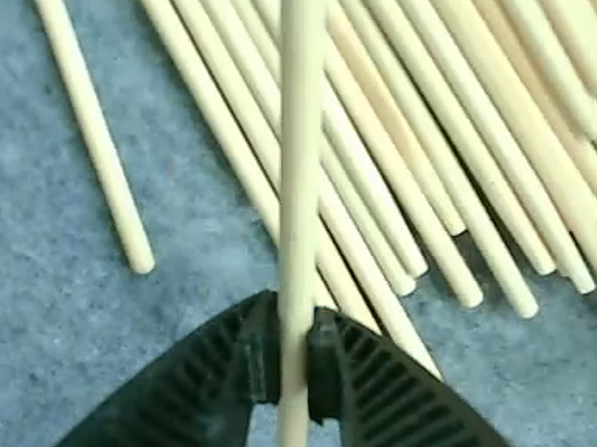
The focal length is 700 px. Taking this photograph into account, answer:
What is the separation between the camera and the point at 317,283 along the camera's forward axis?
0.560ft

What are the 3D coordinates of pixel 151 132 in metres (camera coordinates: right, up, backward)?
(-0.035, 0.022, -0.167)

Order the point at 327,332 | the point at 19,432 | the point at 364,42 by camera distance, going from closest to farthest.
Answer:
the point at 327,332
the point at 364,42
the point at 19,432

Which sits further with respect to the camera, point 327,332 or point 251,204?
point 251,204

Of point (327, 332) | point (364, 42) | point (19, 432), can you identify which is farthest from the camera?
point (19, 432)

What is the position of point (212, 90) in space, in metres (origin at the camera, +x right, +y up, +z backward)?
(-0.020, 0.031, -0.162)

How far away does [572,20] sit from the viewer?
155 mm

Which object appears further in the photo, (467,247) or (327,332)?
(467,247)

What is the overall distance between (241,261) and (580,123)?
87 millimetres

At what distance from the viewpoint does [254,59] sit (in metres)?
0.160

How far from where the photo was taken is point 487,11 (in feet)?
0.516

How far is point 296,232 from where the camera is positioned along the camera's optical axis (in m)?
0.117

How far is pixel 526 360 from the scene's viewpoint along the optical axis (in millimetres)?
177

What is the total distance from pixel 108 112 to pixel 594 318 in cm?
13.0

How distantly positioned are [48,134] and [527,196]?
11.3 centimetres

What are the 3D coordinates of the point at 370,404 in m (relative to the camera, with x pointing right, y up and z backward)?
(0.010, -0.026, -0.101)

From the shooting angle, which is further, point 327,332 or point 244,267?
point 244,267

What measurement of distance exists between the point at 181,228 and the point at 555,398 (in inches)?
4.09

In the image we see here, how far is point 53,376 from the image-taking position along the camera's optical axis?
7.05 inches

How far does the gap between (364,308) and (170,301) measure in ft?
0.157

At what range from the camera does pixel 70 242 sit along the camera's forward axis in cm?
17.3

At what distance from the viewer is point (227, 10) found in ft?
0.519

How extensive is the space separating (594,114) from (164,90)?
0.101 m
